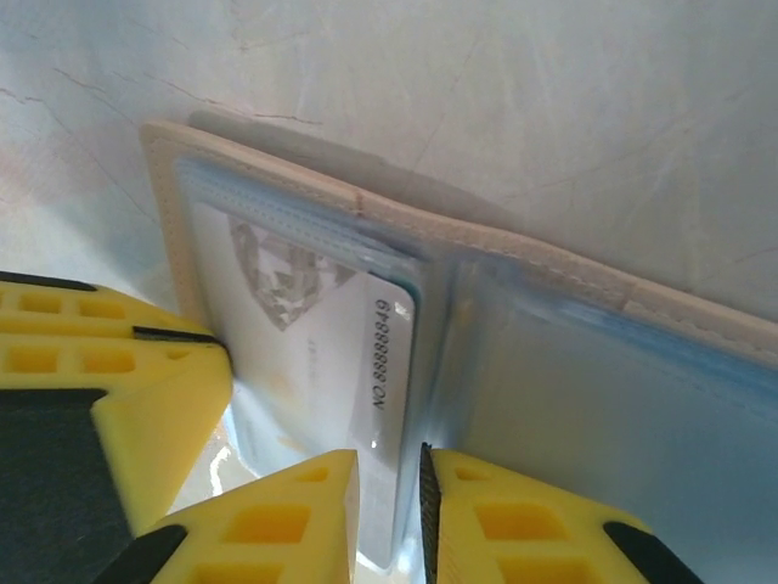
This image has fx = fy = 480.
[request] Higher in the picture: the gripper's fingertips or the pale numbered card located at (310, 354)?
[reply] The pale numbered card located at (310, 354)
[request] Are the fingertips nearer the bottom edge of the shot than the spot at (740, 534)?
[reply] No
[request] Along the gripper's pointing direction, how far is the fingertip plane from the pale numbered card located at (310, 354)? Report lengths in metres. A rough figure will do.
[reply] Approximately 0.02 m
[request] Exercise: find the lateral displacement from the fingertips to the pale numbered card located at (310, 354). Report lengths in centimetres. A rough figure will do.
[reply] 2 cm to the left
